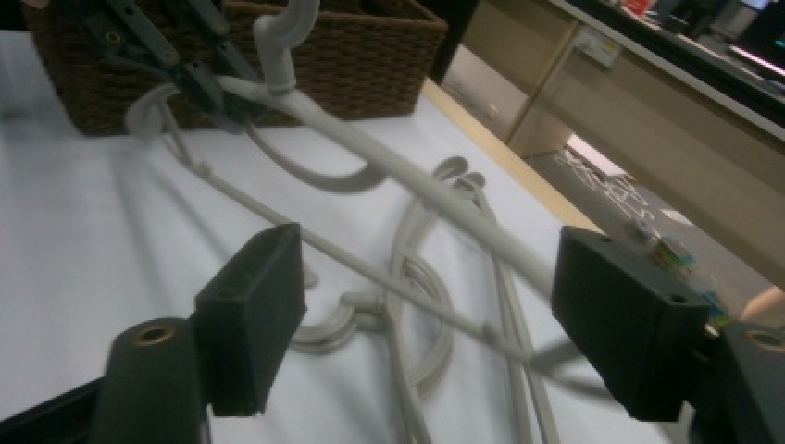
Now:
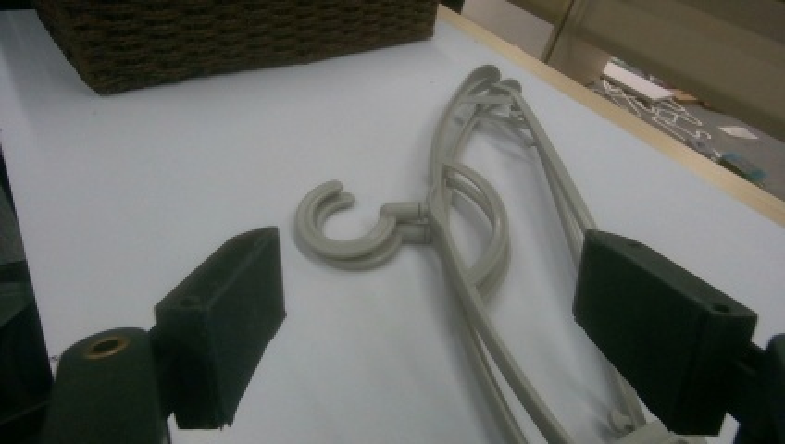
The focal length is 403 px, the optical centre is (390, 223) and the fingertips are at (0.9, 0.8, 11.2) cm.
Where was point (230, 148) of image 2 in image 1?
[206, 211]
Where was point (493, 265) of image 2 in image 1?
[435, 366]
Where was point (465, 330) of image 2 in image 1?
[401, 426]
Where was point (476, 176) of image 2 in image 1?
[431, 271]
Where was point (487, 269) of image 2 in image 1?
[430, 370]
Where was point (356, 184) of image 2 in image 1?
[322, 266]
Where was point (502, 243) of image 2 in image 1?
[446, 343]
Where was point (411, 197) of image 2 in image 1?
[371, 289]
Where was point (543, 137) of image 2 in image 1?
[497, 233]
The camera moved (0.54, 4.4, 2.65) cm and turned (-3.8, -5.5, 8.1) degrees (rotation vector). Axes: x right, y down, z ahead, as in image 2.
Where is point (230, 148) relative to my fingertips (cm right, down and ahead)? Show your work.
Match in image 1: (206, 211)
Lens distortion: small
Without the rotation = (206, 211) rotated by (3.8, 5.5, -8.1) degrees = (249, 208)
Parallax in y = 208 - 148 = 60 px
Pixels from centre = 208 - 223 = -15 px
Depth = (focal length * move down - pixels from centre * move ahead) / parallax = (403 * 4.4 - (-15) * 2.65) / 60 = (1773.2 - (-39.75)) / 60 = 1812.95 / 60 = 30.2 cm
Right of the camera = (x - centre x) * depth / focal length = (230 - 390) * 30.2 / 403 = -12.0 cm
Down from the camera = (y - centre y) * depth / focal length = (148 - 223) * 30.2 / 403 = -5.6 cm
Offset = (right, down, depth) - fingertips = (-12.0, -5.6, 30.2) - (0.9, 0.8, 11.2) = (-12.9, -6.4, 19.0) cm
Between the fingers? no
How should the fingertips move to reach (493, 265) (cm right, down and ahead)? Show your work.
Match in image 1: (435, 366)
Lens distortion: small
Without the rotation = (435, 366) rotated by (3.8, 5.5, -8.1) degrees = (491, 328)
Parallax in y = 328 - 265 = 63 px
Pixels from centre = 328 - 223 = 105 px
Depth = (focal length * move down - pixels from centre * move ahead) / parallax = (403 * 4.4 - 105 * 2.65) / 63 = (1773.2 - 278.25) / 63 = 1494.95 / 63 = 23.7 cm
Right of the camera = (x - centre x) * depth / focal length = (493 - 390) * 23.7 / 403 = 6.1 cm
Down from the camera = (y - centre y) * depth / focal length = (265 - 223) * 23.7 / 403 = 2.5 cm
Offset = (right, down, depth) - fingertips = (6.1, 2.5, 23.7) - (0.9, 0.8, 11.2) = (5.2, 1.7, 12.5) cm
Between the fingers? no
